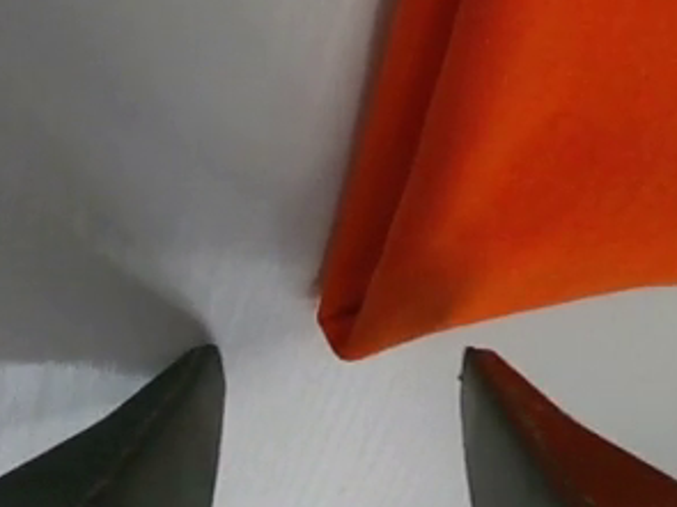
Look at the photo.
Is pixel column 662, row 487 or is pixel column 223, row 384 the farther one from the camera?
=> pixel column 223, row 384
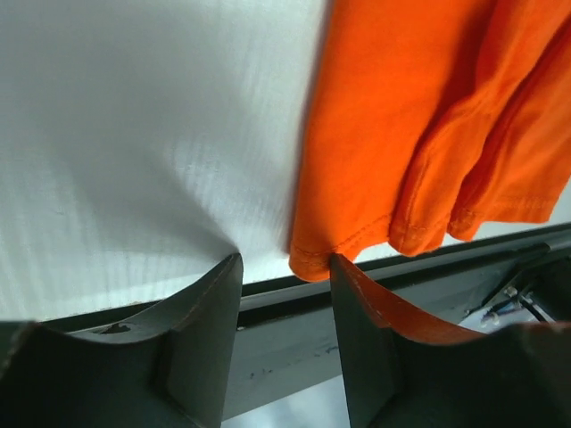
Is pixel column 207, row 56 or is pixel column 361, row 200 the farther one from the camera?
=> pixel column 361, row 200
